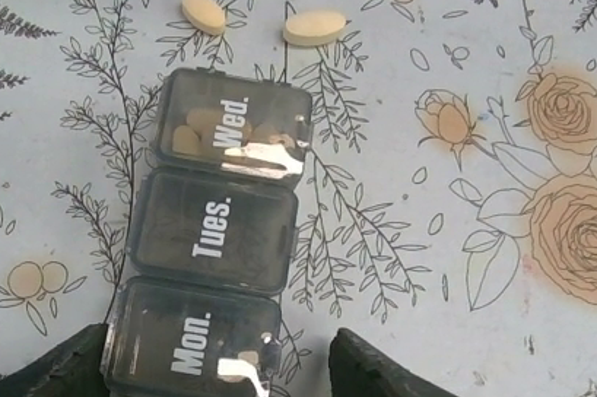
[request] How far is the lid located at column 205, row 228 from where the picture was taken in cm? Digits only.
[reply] 13.9
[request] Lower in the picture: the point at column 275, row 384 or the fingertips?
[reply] The point at column 275, row 384
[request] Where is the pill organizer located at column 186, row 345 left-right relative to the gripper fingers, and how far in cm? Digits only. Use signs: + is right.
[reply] -0.7
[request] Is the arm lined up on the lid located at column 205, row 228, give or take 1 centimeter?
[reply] Nope
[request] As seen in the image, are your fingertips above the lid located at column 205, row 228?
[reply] Nope
